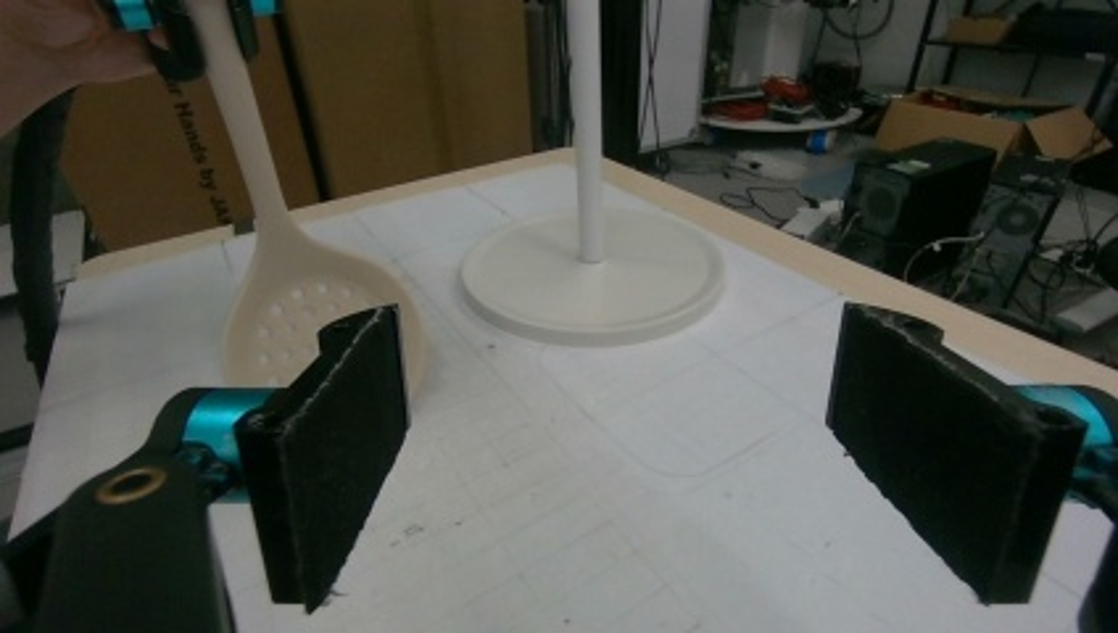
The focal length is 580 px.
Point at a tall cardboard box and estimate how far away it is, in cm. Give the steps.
Location: (410, 67)
Opposite edges: (305, 99), (529, 88)
Size in pixels = sqrt((529 - 305)^2 + (99 - 88)^2) = 224 px
Real size: about 75.3 cm
Depth = focal length * real size / size in pixels = 580 * 75.3 / 224 = 195.0 cm
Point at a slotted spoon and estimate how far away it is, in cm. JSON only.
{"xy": [309, 283], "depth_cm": 29.1}
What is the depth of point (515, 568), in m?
0.246
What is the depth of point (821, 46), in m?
3.210
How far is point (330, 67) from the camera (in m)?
1.683
